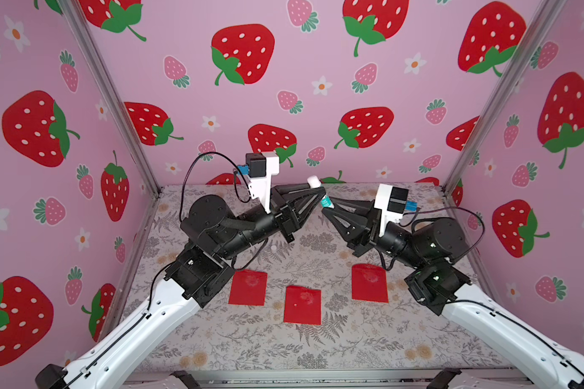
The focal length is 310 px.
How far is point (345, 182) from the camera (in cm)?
126.2
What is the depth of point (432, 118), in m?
1.04
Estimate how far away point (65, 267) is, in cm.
79.0
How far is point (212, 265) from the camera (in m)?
0.49
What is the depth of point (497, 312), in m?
0.48
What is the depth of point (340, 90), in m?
0.97
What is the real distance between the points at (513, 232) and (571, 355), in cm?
58.4
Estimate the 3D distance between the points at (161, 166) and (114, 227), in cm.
30.5
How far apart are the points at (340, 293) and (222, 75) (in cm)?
75.8
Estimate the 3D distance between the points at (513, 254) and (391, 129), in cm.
53.9
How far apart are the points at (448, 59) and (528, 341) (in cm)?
79.8
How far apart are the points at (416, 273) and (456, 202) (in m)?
0.85
